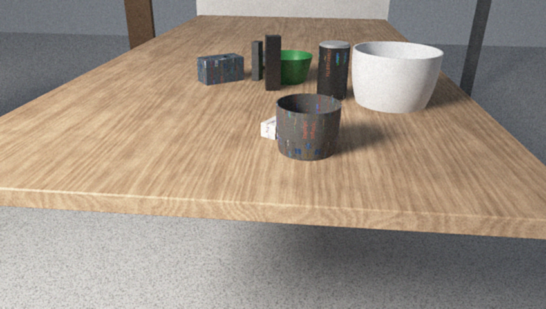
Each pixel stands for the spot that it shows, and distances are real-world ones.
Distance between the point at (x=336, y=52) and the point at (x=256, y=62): 24.5 cm
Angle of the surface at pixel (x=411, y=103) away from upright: 15 degrees
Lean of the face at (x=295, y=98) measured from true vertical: 1 degree
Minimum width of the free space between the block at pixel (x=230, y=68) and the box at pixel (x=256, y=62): 2.0 cm
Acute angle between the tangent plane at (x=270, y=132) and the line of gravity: 0 degrees
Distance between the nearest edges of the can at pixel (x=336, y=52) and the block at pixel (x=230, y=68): 21.5 cm
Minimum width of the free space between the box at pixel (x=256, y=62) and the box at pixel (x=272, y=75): 6.2 cm
